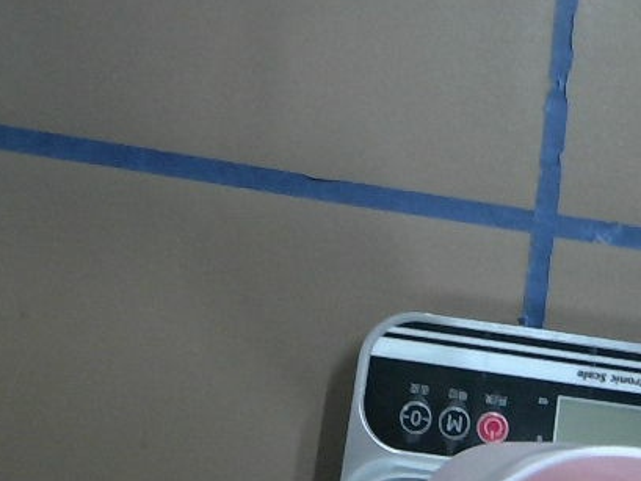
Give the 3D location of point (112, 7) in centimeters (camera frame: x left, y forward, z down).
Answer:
(8.4, 29.8, -9.4)

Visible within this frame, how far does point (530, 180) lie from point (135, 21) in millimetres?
174

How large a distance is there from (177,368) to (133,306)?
0.030m

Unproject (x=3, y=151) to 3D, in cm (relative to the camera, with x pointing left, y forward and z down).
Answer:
(12.3, 29.2, -3.5)

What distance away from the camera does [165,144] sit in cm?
29.4

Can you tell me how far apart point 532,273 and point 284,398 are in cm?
11.2

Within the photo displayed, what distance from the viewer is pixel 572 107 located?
0.986ft

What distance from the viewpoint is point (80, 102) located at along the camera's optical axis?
0.967 ft

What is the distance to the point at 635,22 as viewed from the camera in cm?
30.4

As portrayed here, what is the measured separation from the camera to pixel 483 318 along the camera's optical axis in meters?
0.293

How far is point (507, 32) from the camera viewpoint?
0.302 meters

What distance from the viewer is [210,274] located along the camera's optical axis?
0.290 meters

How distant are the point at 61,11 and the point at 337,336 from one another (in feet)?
0.560

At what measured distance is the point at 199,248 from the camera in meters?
0.291

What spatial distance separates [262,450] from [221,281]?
0.067 metres

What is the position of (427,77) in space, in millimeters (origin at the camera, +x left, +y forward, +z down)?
(-44, 299, -68)

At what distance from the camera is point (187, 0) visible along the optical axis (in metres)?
0.299

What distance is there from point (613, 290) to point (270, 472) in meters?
0.156
